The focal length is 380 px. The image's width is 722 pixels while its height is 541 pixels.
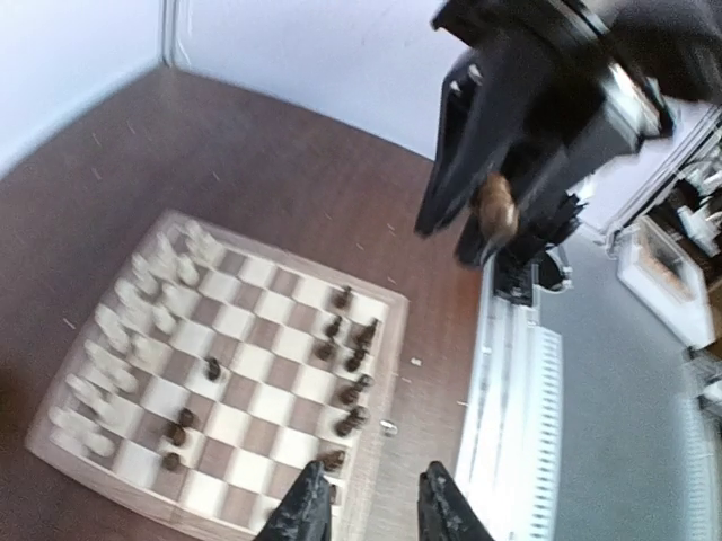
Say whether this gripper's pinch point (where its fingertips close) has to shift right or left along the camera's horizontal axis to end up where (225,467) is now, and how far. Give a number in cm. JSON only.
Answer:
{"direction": "left", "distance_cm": 11.6}

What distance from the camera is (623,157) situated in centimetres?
10.9

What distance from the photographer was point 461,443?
0.359 metres

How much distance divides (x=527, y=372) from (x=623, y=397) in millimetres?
191

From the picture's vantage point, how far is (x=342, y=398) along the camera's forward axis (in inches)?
12.76

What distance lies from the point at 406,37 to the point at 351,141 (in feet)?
0.675

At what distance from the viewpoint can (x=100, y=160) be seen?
0.421 metres

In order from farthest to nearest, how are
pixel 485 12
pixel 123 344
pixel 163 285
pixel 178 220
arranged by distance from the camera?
pixel 178 220 > pixel 163 285 > pixel 123 344 > pixel 485 12

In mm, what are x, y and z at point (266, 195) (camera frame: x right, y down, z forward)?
(-136, -111, 472)

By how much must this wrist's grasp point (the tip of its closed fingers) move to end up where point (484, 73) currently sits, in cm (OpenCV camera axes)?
(3.6, -12.1, 1.5)

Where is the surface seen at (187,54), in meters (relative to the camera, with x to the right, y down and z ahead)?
(-0.395, -0.486, 0.653)

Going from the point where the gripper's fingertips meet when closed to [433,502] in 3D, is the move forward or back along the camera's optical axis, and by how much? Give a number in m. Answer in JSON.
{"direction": "back", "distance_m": 0.020}

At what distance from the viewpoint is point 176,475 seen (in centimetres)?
24.2

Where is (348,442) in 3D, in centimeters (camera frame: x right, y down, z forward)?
(-2.0, 13.8, 30.5)

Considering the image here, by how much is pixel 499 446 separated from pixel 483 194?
0.338 metres

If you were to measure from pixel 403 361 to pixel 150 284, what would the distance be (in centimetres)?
26.8

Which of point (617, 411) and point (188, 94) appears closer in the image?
point (617, 411)

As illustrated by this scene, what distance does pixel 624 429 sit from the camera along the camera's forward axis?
425mm

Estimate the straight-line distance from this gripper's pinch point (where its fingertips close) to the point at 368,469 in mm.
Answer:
229

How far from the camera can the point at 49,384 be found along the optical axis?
257 mm

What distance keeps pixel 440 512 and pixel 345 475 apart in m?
0.251

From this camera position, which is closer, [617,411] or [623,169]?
[617,411]

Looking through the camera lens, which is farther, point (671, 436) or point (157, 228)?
point (671, 436)

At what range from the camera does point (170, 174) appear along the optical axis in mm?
445

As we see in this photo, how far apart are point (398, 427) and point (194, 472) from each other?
193 mm

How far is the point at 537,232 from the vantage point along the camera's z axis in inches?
19.03

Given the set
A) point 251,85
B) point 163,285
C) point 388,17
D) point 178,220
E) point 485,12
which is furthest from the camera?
point 251,85
